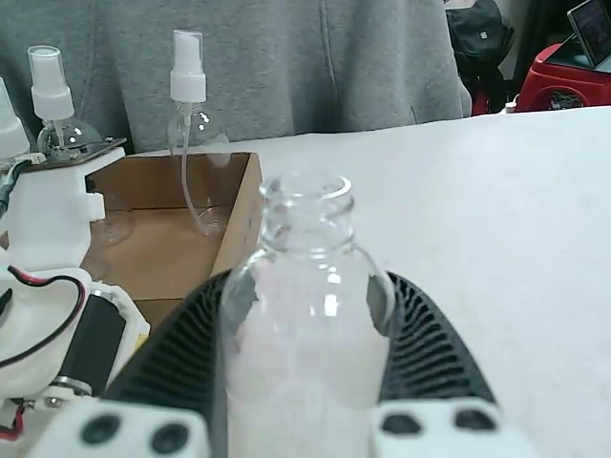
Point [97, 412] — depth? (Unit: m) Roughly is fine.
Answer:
0.07 meters
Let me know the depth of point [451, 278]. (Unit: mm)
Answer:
296 millimeters
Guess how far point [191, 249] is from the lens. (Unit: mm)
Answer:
337 millimeters
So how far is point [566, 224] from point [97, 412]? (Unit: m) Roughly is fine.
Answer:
0.35 meters
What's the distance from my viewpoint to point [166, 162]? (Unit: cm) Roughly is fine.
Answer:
35 centimeters
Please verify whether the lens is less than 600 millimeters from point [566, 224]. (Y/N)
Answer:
Y
